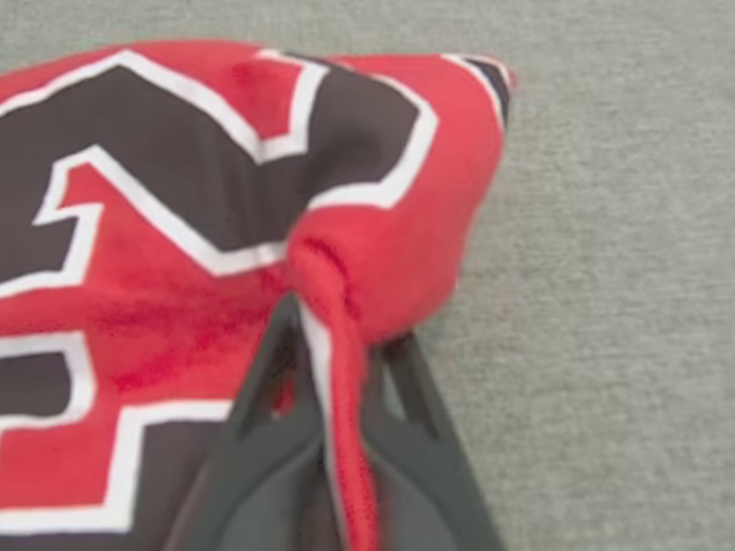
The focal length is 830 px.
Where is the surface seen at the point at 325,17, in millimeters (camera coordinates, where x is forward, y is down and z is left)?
(220, -70, 12)

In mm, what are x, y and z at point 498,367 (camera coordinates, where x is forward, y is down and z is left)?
(154, 17, -24)

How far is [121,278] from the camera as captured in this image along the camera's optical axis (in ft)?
0.424

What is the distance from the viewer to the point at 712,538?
13.7 centimetres

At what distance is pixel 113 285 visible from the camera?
0.426ft

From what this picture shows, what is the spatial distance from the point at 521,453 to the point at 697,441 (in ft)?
0.107

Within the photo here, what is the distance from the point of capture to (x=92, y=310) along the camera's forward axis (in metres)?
0.131

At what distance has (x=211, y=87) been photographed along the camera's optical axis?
5.56 inches

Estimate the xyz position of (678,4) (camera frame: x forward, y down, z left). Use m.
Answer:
(0.239, -0.079, -0.090)

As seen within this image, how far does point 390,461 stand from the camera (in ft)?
0.261

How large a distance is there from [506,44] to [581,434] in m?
0.115

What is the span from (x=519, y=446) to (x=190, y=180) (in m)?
0.074

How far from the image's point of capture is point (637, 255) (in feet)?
0.573

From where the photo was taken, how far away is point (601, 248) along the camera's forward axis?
174 millimetres

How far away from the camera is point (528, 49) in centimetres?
21.8
